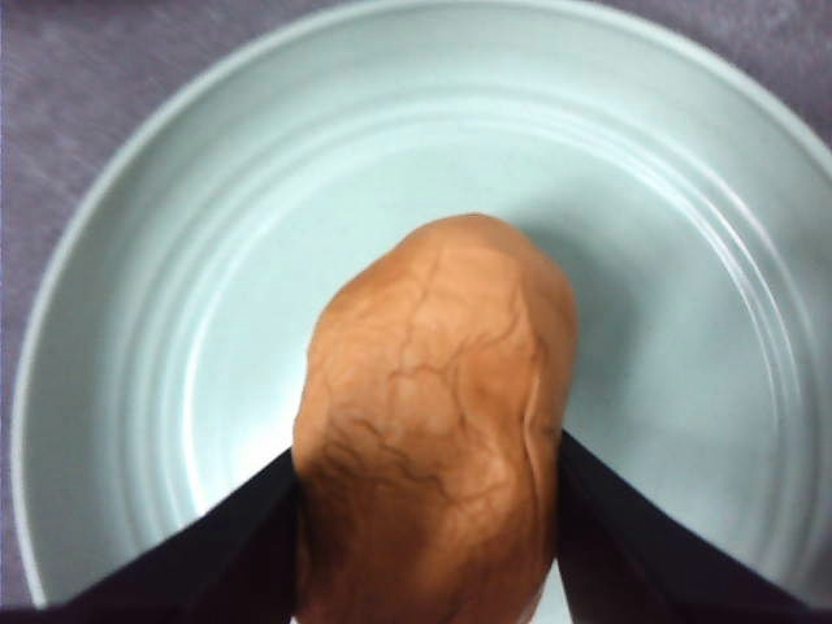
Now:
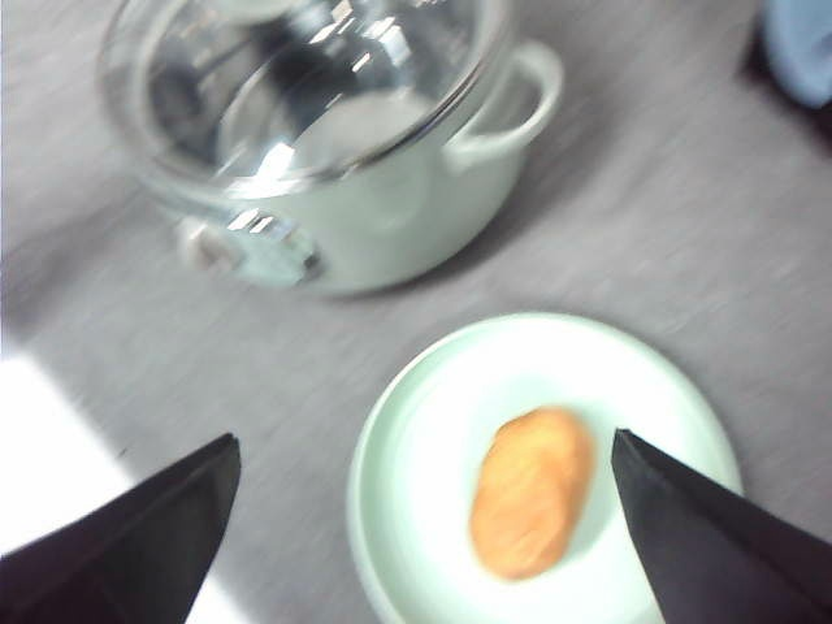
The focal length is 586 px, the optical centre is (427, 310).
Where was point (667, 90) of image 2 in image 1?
out of view
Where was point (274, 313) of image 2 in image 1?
out of view
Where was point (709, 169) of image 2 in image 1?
out of view
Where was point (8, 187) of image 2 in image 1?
out of view
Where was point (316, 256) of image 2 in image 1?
out of view
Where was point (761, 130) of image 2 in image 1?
out of view
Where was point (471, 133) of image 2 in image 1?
out of view
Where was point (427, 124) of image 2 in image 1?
out of view
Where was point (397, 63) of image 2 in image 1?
out of view
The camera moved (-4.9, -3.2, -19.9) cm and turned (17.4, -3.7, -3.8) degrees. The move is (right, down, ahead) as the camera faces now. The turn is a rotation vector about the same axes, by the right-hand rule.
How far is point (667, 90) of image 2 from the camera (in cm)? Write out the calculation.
In image 1: out of view, so can't triangulate
Depth: about 42.7 cm
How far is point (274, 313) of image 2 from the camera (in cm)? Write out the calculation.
In image 1: out of view, so can't triangulate
Depth: about 41.7 cm
